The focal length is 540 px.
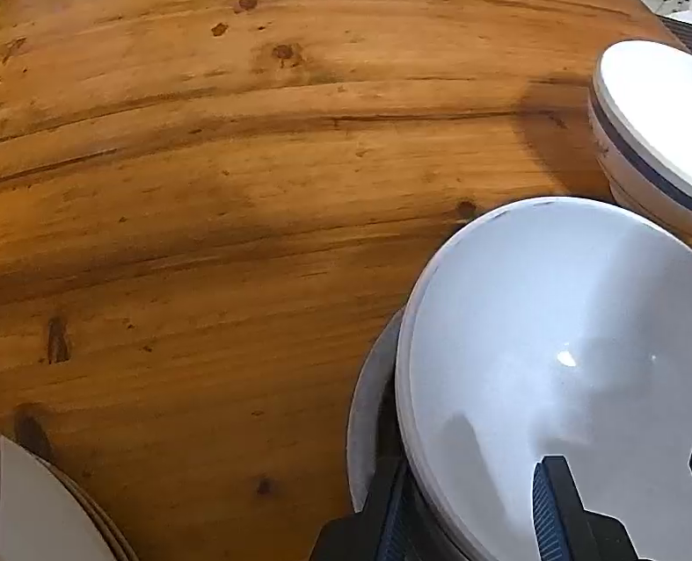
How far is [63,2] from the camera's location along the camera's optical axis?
12.33 inches

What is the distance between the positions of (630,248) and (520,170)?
0.358ft

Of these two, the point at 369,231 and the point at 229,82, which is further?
the point at 229,82

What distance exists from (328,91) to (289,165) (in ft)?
0.181

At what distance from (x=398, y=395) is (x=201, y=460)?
0.279 feet

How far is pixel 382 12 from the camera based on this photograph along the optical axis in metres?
0.313

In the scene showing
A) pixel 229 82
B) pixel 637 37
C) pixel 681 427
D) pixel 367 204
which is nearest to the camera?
pixel 681 427

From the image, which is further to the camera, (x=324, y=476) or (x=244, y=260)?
(x=244, y=260)

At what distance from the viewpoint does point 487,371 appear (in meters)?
0.144

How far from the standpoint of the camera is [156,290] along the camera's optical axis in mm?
197

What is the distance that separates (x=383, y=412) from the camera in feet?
0.439

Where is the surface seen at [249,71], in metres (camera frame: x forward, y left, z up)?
(0.269, 0.055, 0.110)

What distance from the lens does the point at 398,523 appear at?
3.83 inches

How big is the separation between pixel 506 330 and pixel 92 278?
0.156 meters

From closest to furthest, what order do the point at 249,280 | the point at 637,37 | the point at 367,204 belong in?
the point at 249,280, the point at 367,204, the point at 637,37

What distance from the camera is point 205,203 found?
22.0cm

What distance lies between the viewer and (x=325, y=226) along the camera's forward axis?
8.55 inches

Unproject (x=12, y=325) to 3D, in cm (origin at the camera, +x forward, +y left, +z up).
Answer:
(18.5, 13.4, -1.3)

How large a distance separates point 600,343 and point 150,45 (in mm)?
282

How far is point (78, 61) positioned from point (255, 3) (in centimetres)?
11.5

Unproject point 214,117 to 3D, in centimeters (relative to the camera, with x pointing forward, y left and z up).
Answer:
(24.8, 6.5, 7.8)

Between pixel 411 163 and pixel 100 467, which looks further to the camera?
pixel 411 163

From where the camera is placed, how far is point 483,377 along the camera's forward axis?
143mm
